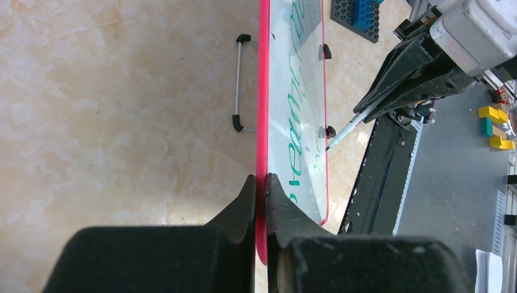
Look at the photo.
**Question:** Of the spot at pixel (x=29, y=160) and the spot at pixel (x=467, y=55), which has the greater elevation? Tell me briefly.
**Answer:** The spot at pixel (x=467, y=55) is higher.

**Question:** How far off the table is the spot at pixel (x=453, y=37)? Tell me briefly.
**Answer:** It's 0.281 m up.

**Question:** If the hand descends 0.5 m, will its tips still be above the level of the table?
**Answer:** No.

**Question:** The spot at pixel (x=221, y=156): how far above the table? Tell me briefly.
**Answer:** It's 0.000 m up.

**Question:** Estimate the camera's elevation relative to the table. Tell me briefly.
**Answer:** The camera is at 0.356 m.

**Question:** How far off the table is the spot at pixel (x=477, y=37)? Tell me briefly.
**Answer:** It's 0.292 m up.

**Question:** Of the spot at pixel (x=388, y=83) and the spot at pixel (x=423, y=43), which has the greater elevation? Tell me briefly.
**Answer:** The spot at pixel (x=423, y=43) is higher.

